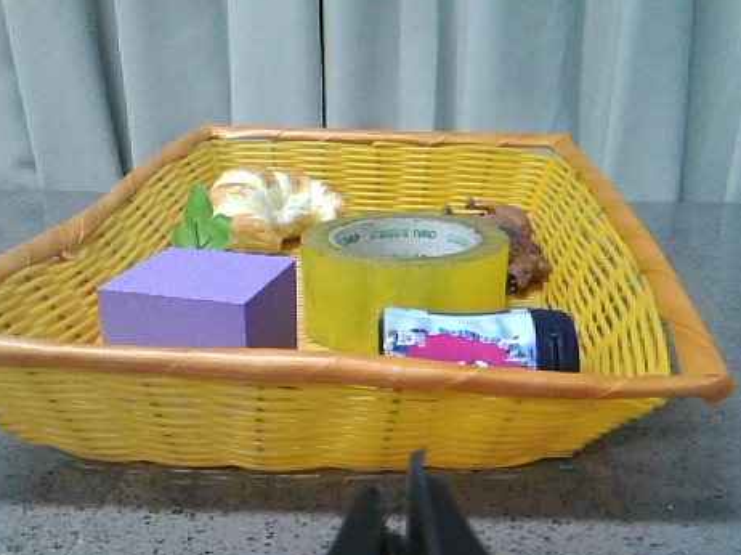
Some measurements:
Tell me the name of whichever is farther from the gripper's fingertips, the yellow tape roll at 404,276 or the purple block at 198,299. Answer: The yellow tape roll
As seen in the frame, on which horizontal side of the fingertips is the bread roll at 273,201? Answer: Left
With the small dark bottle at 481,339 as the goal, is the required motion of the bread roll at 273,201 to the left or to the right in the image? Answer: Right
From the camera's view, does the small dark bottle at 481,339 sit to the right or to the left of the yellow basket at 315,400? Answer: Right
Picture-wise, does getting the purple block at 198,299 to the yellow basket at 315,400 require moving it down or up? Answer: Down
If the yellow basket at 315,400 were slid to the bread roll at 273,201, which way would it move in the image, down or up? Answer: Up
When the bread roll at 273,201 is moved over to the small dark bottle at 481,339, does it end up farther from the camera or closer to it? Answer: Closer
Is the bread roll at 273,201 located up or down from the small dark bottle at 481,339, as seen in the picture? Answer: Up
